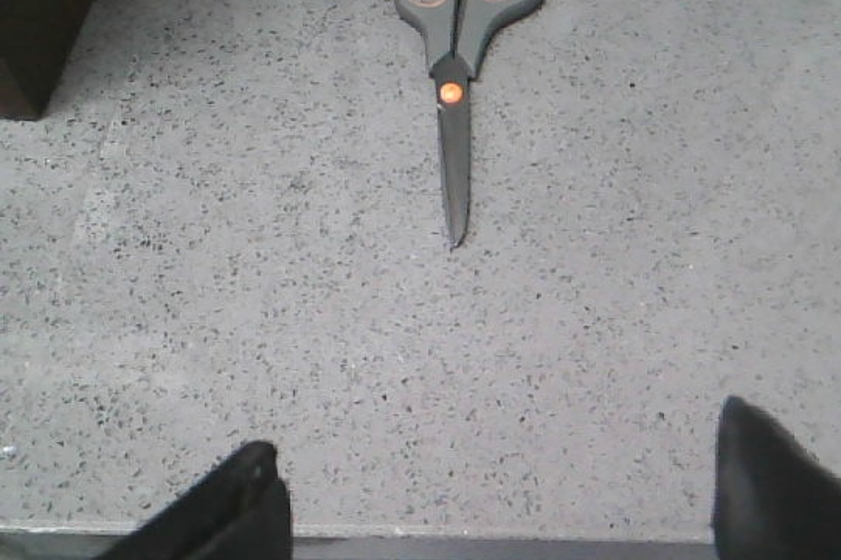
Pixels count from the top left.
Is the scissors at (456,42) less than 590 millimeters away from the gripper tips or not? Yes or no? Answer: yes
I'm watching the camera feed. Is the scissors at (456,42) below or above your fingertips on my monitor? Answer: above
